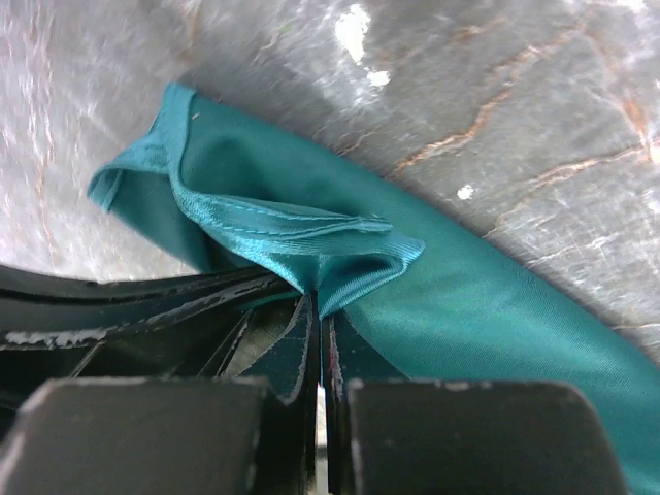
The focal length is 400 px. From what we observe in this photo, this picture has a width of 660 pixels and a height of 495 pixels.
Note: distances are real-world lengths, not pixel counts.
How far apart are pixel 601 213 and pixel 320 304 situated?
0.09 m

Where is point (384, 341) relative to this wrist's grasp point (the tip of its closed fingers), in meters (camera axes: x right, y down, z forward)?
(0.024, 0.016, 0.011)

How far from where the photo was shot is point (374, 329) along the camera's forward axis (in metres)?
0.16

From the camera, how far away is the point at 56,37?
13.6 centimetres

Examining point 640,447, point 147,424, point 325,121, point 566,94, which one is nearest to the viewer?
point 147,424

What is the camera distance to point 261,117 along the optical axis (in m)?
0.13

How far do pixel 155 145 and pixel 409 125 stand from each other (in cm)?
8.3

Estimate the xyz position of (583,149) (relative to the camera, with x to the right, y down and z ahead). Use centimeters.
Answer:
(7.0, -2.7, 11.0)

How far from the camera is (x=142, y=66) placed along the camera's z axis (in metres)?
0.13

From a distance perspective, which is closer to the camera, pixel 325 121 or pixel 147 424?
pixel 147 424

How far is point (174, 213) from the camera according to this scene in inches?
5.97

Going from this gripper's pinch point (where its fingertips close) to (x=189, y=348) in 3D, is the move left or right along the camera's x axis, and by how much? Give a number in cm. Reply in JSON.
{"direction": "left", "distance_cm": 4.2}

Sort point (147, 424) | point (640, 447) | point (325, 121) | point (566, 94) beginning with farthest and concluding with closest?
point (640, 447)
point (325, 121)
point (566, 94)
point (147, 424)

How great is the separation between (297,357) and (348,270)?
0.04 meters

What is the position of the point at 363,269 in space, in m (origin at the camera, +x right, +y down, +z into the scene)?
(0.011, 0.007, 0.128)

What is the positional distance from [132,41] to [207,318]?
92 millimetres

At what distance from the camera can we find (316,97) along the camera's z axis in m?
0.12

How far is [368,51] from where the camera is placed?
0.360ft

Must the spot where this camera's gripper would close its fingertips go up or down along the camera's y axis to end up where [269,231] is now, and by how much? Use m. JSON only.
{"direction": "up", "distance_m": 0.026}

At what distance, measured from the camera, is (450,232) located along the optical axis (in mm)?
134

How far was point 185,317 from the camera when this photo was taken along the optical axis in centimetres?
12.1

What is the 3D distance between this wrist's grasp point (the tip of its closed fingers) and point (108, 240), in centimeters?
12.8

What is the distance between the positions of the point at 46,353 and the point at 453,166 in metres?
0.12

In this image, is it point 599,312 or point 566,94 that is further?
point 599,312

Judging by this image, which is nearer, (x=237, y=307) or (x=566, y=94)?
(x=566, y=94)

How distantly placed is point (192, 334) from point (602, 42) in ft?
0.44

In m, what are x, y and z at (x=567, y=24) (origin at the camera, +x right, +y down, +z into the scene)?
(0.056, -0.052, 0.093)
